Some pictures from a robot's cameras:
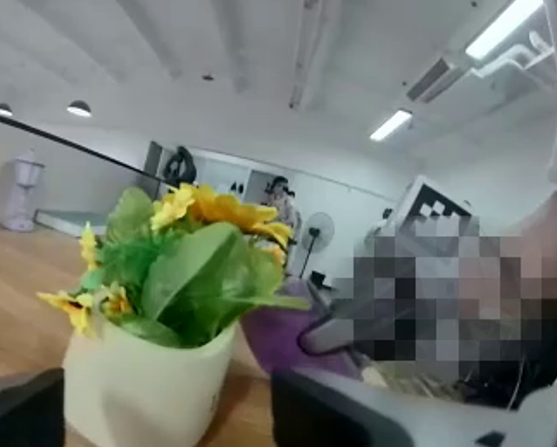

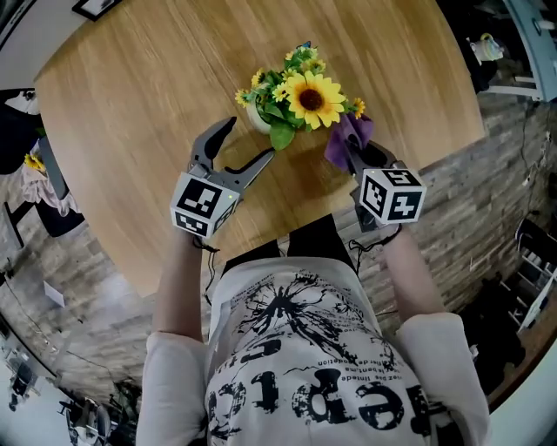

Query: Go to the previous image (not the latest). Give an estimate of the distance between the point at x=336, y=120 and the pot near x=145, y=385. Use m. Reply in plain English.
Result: Estimated: 5.98 meters.
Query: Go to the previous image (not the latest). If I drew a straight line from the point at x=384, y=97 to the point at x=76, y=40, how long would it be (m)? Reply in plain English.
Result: Close to 5.34 meters.
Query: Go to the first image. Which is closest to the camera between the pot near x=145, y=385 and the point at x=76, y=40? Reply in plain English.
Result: The pot near x=145, y=385, it seems.
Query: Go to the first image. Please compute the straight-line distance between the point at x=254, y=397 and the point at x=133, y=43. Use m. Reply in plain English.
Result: Roughly 5.40 meters.
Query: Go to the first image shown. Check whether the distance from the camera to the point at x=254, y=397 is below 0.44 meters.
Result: yes
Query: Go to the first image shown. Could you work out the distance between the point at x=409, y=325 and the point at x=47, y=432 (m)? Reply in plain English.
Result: It's about 0.27 meters.
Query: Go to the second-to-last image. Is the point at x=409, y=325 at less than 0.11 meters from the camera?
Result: no
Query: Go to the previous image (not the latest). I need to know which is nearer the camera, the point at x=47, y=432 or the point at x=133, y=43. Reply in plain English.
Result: The point at x=47, y=432, it seems.
